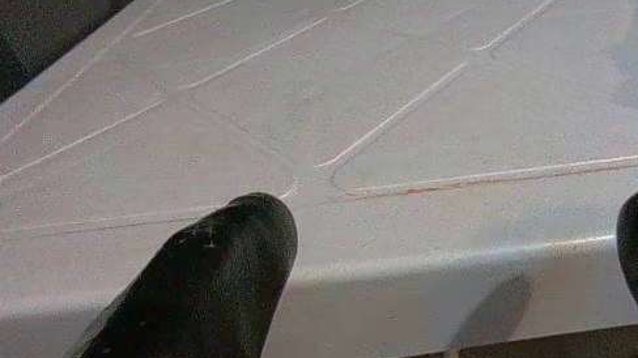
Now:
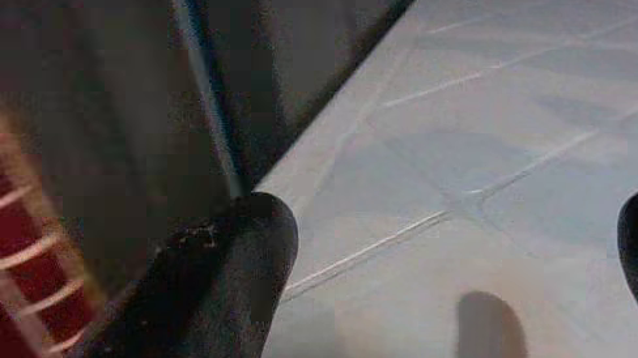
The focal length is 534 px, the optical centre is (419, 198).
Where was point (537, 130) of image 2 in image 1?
[273, 29]
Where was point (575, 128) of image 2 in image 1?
[307, 23]
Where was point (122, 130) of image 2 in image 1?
out of view
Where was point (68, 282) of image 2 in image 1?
out of view
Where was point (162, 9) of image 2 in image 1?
out of view
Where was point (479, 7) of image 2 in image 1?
out of view
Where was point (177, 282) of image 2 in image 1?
on the gripper
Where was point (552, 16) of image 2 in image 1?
out of view
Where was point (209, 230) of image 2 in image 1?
on the gripper
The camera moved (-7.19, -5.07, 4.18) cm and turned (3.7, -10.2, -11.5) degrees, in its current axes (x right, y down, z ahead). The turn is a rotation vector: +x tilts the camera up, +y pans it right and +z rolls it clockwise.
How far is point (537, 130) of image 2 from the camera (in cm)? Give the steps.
Match in image 1: (273, 29)
Lens distortion: small
Corrected for the turn = (273, 29) rotated by (-3.7, 10.2, 11.5) degrees = (404, 55)
Disparity in x = 404 − 537 = -133 px
Pixels from centre = 404 − 419 = -15 px
Depth = (focal length × move right − pixels from centre × move ahead) ÷ disparity = (534 × (-7.19) − (-15) × 4.18) ÷ (-133) = (-3839.46 − (-62.7)) ÷ (-133) = -3776.76 ÷ (-133) = 28.4 cm
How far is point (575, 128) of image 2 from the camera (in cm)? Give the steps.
Match in image 1: (307, 23)
Lens distortion: small
Corrected for the turn = (307, 23) rotated by (-3.7, 10.2, 11.5) degrees = (436, 54)
Disparity in x = 436 − 575 = -139 px
Pixels from centre = 436 − 419 = 17 px
Depth = (focal length × move right − pixels from centre × move ahead) ÷ disparity = (534 × (-7.19) − 17 × 4.18) ÷ (-139) = (-3839.46 − 71.06) ÷ (-139) = -3910.52 ÷ (-139) = 28.1 cm
